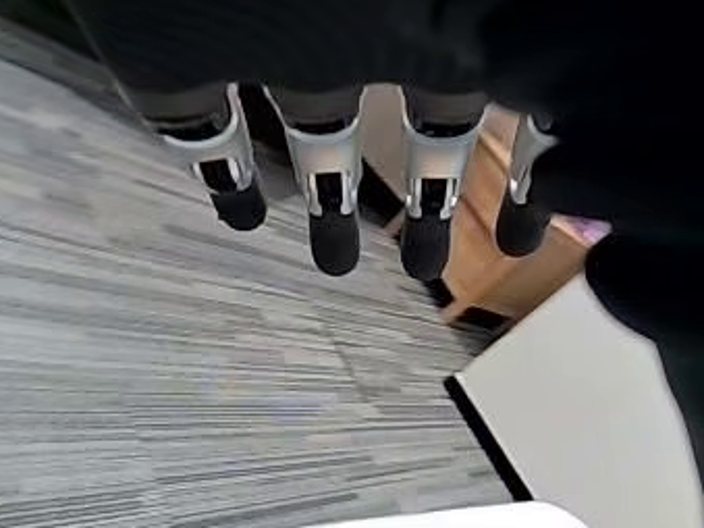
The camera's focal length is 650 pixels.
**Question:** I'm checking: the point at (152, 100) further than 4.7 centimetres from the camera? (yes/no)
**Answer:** Yes.

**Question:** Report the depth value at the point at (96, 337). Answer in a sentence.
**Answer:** The distance from the camera to the point at (96, 337) is 95.0 centimetres.

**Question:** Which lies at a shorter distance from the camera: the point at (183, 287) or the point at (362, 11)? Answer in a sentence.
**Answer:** Between the point at (183, 287) and the point at (362, 11), the lens is nearest to the point at (362, 11).

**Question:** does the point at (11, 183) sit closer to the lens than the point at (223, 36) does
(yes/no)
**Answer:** No.

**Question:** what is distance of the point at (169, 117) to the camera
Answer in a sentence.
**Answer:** The z-distance from the camera to the point at (169, 117) is 13.0 centimetres.

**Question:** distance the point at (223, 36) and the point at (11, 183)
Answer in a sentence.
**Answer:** The estimated distance from the point at (11, 183) to the point at (223, 36) is 107.6 centimetres.

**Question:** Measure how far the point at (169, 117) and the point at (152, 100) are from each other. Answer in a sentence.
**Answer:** The vector from the point at (169, 117) to the point at (152, 100) has a length of 1.3 centimetres.

